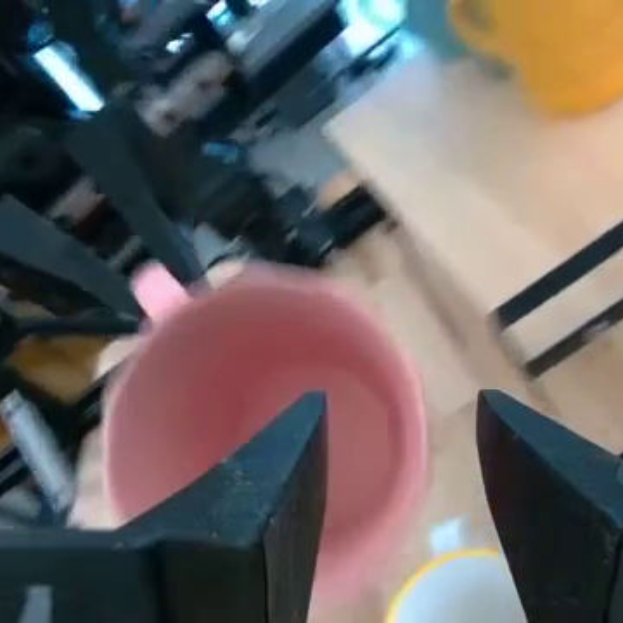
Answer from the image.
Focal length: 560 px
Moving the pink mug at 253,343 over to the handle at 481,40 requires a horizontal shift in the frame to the right.
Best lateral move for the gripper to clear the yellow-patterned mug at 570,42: left.
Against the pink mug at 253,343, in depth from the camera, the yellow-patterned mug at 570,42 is farther.
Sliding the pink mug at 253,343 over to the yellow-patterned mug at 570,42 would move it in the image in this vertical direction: up.
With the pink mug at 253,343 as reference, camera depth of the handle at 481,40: farther.
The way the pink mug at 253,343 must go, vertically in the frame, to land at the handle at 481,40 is up.
